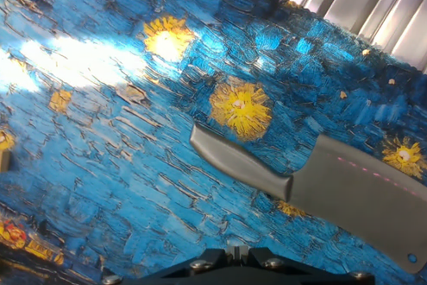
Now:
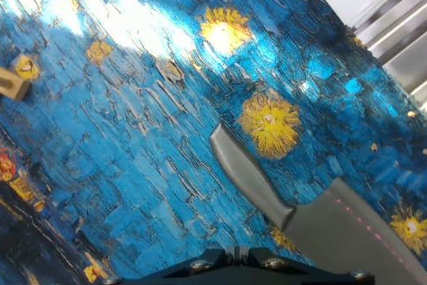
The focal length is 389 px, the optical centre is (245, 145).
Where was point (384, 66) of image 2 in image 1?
[325, 17]
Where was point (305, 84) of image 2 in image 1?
[259, 60]
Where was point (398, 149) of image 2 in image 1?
[365, 89]
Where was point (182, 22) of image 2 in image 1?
[126, 45]
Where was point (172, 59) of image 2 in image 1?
[129, 82]
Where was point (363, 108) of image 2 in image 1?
[320, 62]
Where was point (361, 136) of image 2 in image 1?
[327, 89]
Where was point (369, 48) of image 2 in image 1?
[305, 6]
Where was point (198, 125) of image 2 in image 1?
[176, 134]
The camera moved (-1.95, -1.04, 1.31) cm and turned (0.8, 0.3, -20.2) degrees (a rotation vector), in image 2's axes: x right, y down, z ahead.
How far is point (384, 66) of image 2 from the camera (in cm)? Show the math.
Same point in image 1: (325, 17)
Lens distortion: small
Without the rotation = (325, 17) rotated by (-0.8, -0.3, 20.2) degrees = (361, 58)
Parallax in x = 361 - 384 = -23 px
Pixels from centre = 361 - 245 = 116 px
Depth = (focal length * move right - pixels from centre * move ahead) / parallax = (389 * (-1.95) - 116 * 1.31) / (-23) = (-758.55 - 151.96) / (-23) = -910.51 / (-23) = 39.6 cm
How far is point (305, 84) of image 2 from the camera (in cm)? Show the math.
Same point in image 1: (259, 60)
Lens distortion: small
Without the rotation = (259, 60) rotated by (-0.8, -0.3, 20.2) degrees = (284, 75)
Parallax in x = 284 - 305 = -21 px
Pixels from centre = 284 - 245 = 39 px
Depth = (focal length * move right - pixels from centre * move ahead) / parallax = (389 * (-1.95) - 39 * 1.31) / (-21) = (-758.55 - 51.09) / (-21) = -809.64 / (-21) = 38.6 cm
